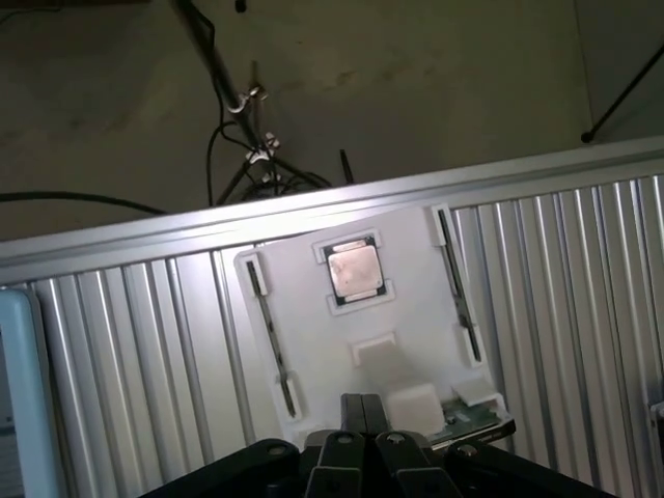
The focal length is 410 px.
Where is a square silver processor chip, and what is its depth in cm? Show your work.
Location: (354, 265)
Edges: (348, 242), (362, 297)
Size in the image = sqrt((362 - 348)**2 + (297 - 242)**2) = 57 px
Actual size ~ 4.9 cm
Distance from the camera = focal length * actual size / size in the image = 410 * 4.9 / 57 = 35.2 cm
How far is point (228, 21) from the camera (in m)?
1.20
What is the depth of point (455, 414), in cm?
32.9
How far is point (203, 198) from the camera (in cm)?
118.0
